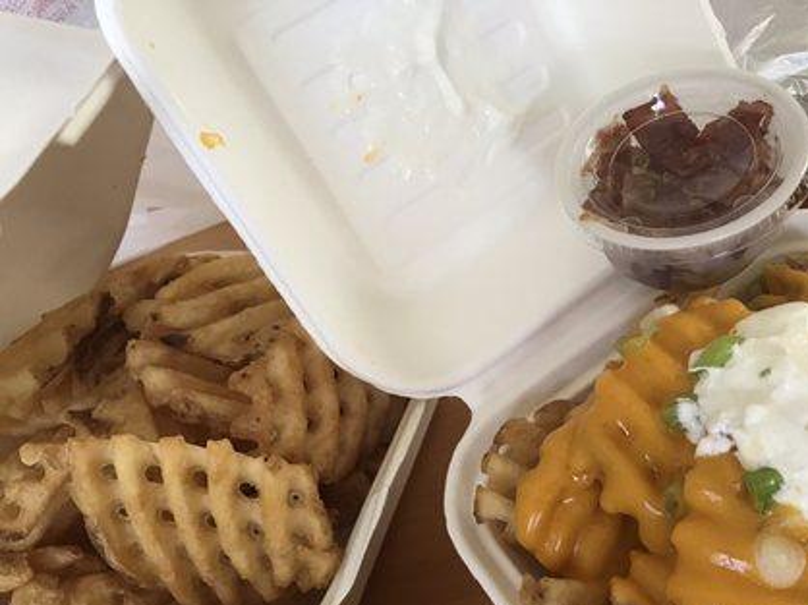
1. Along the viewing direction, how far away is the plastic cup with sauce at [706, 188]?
401 millimeters
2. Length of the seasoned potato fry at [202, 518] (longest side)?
66 millimeters
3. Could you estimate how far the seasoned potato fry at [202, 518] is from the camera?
401 millimeters
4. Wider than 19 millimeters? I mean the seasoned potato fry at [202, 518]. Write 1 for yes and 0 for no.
1
